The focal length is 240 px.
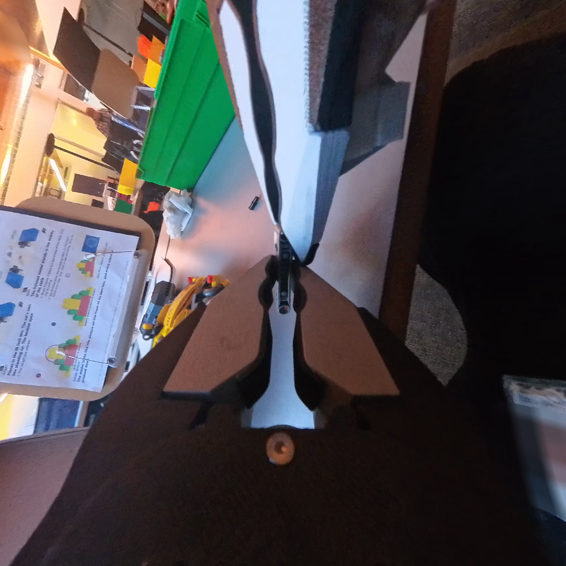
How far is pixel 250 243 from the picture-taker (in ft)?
0.83

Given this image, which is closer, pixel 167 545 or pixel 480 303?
pixel 167 545

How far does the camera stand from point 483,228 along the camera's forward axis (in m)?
0.15

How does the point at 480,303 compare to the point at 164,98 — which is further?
the point at 164,98

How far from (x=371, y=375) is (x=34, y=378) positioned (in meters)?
0.57

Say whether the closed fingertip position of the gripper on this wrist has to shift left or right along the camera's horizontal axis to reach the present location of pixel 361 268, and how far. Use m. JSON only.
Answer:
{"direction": "right", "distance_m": 0.046}

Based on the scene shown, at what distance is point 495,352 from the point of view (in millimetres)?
140

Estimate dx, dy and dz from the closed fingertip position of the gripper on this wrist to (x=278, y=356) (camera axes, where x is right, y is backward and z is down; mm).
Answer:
(-3, -28, 71)

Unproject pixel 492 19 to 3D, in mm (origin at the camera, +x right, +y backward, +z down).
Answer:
(655, -744, -827)

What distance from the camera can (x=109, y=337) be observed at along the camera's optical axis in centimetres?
42.3

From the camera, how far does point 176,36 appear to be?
27.3cm

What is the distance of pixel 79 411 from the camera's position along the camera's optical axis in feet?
6.71

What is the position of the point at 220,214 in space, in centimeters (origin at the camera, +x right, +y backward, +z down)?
(-8.9, -34.0, -9.8)

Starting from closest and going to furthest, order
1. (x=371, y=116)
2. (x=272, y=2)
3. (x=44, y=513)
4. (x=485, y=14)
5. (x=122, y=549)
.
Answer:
(x=122, y=549) → (x=272, y=2) → (x=371, y=116) → (x=44, y=513) → (x=485, y=14)

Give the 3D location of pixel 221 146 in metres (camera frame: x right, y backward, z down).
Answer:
(-0.103, -0.400, -0.229)

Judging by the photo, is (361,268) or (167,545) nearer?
(167,545)

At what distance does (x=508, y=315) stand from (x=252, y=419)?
187mm

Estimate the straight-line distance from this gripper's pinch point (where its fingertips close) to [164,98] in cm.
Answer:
34.7

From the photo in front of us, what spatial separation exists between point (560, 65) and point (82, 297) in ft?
2.01

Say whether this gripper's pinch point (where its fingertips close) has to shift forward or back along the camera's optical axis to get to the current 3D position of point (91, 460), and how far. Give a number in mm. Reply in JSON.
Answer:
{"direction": "back", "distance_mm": 101}

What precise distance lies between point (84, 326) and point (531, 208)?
1.911 feet

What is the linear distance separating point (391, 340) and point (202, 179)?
484 mm

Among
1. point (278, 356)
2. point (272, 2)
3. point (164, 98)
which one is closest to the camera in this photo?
point (272, 2)

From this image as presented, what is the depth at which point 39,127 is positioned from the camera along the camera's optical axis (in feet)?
15.74

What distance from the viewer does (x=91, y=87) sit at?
1457 millimetres

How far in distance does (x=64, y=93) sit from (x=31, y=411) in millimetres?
5978

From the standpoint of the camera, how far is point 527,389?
0.373 feet
